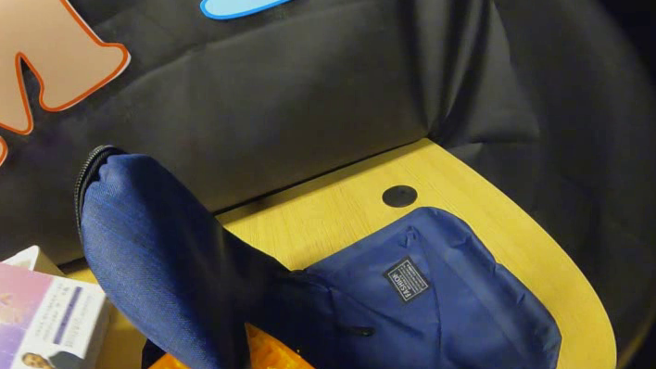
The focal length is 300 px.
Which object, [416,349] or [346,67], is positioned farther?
[346,67]

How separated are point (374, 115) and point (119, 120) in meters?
0.387

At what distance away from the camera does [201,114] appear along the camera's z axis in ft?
1.188

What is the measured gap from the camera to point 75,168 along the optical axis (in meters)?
0.320

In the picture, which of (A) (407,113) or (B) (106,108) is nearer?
(B) (106,108)

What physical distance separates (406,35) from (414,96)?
4.79 inches

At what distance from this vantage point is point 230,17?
12.18 inches

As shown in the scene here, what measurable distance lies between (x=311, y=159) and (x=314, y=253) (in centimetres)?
17.3

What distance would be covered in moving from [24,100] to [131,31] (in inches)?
7.45

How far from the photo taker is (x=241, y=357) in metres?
0.095

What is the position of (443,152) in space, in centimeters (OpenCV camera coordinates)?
(22.0, -6.8, 52.8)

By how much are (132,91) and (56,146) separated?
15.5 centimetres

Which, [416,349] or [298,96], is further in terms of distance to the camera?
[298,96]

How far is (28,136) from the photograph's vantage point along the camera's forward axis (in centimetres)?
25.4

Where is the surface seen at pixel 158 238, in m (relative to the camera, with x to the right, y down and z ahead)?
(-0.058, 0.021, 0.089)

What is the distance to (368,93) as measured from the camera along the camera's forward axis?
448mm

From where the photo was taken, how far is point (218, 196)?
0.448 m

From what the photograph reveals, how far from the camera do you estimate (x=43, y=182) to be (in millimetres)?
303

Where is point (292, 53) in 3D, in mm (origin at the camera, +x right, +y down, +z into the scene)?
(-35, -201, 367)

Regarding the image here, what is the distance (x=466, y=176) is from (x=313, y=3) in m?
0.368

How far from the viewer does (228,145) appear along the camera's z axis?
40.1 centimetres
